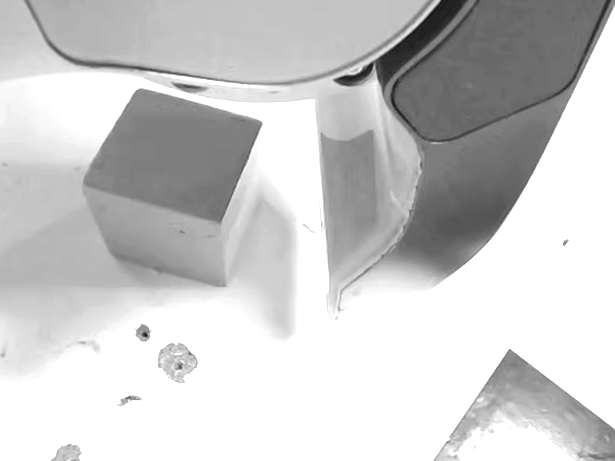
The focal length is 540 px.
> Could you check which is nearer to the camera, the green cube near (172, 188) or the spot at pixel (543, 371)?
Between the green cube near (172, 188) and the spot at pixel (543, 371), the one that comes first in depth is the green cube near (172, 188).
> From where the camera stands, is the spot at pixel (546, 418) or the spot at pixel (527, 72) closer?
Between the spot at pixel (546, 418) and the spot at pixel (527, 72), the one more in the foreground is the spot at pixel (527, 72).
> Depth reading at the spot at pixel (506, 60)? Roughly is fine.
The spot at pixel (506, 60) is at a depth of 7 centimeters.
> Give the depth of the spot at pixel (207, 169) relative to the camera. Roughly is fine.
The depth of the spot at pixel (207, 169) is 15 centimeters.
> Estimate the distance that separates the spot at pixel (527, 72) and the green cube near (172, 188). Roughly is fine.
The spot at pixel (527, 72) and the green cube near (172, 188) are 10 centimeters apart.
